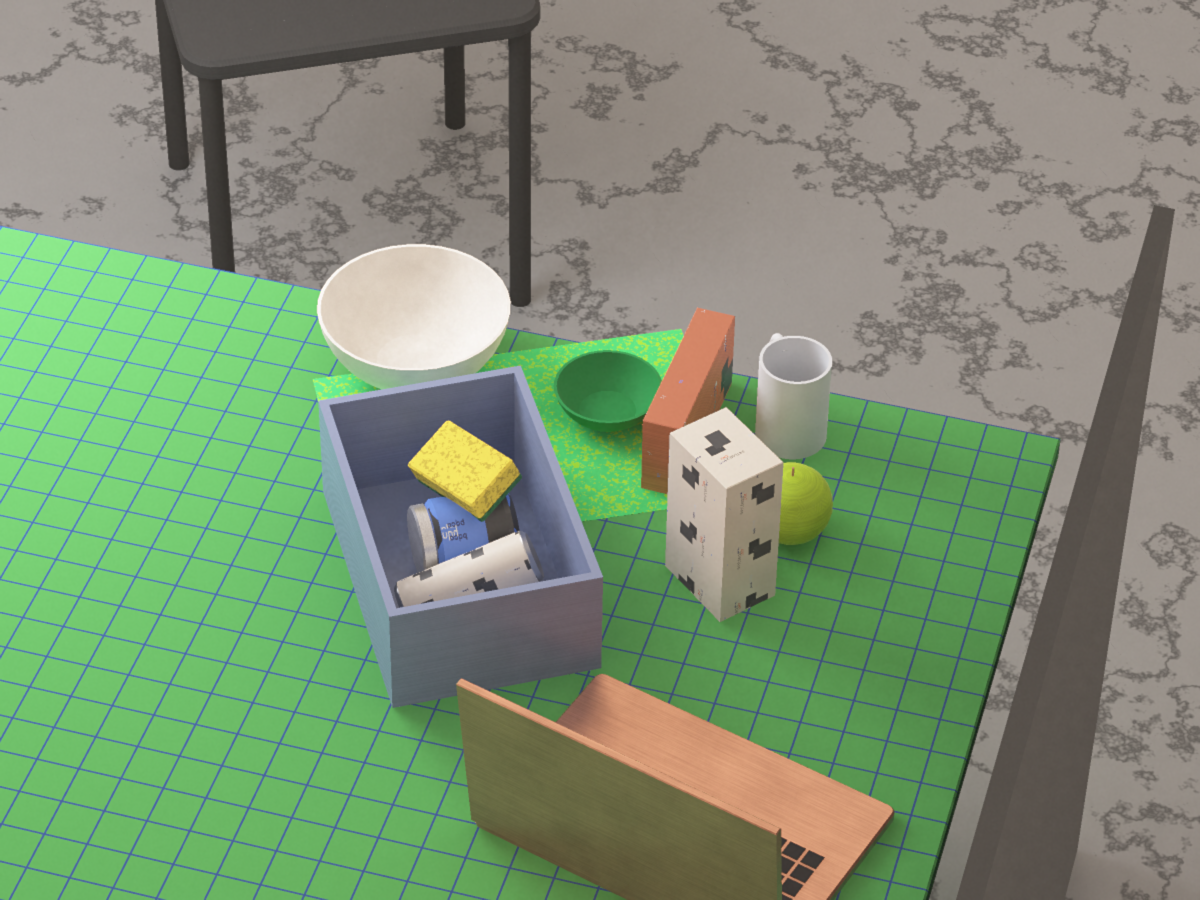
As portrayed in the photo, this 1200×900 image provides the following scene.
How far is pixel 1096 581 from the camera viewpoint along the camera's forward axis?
11.385 ft

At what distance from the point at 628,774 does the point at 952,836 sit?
1090mm

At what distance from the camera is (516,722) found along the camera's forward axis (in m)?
3.161

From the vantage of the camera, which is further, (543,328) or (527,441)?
(543,328)

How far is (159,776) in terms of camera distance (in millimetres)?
3363

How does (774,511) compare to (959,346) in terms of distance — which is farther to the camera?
(959,346)

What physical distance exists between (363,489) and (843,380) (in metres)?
1.186

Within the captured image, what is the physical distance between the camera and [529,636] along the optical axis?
3413 mm

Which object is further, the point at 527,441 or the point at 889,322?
the point at 889,322

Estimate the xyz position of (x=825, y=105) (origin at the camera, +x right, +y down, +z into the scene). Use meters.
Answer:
(0.310, -0.473, 5.101)

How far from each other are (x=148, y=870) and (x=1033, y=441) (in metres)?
1.008

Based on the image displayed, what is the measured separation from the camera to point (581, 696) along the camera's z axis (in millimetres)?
3426

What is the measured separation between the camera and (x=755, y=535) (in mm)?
3465

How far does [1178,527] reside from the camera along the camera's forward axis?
449.9cm

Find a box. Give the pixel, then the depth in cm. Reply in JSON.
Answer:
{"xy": [687, 390], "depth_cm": 361.8}

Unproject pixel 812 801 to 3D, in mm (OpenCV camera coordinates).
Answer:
(191, 316, 3335)

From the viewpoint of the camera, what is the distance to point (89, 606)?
352.0 cm

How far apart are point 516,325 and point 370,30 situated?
1.613 feet

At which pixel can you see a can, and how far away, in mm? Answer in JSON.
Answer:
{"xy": [474, 572], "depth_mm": 3453}
